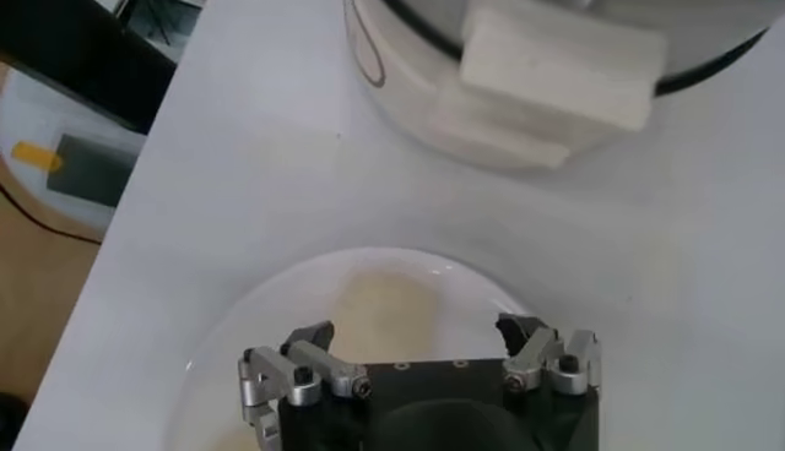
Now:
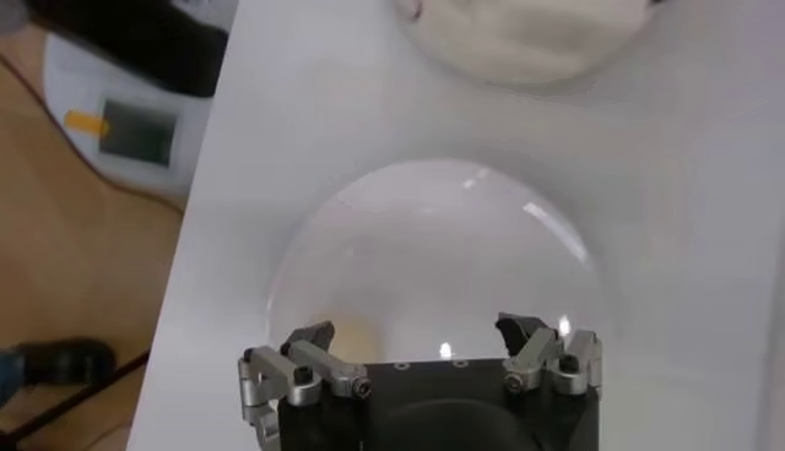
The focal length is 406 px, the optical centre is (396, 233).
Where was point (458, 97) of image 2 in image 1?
[427, 174]
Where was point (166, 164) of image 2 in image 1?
[114, 206]
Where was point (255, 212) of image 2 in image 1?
[173, 293]
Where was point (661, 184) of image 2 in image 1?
[652, 287]
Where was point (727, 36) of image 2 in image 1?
[718, 131]
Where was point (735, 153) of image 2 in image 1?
[731, 257]
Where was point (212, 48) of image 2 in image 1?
hidden
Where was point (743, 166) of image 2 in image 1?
[740, 272]
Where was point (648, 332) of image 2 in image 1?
out of view
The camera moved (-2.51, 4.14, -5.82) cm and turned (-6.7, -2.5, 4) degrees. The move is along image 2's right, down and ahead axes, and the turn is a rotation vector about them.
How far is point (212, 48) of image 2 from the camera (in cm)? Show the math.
In image 1: hidden, so can't triangulate
Depth ≈ 88.6 cm
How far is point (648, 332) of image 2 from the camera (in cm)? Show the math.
In image 1: out of view, so can't triangulate
Depth ≈ 40.5 cm
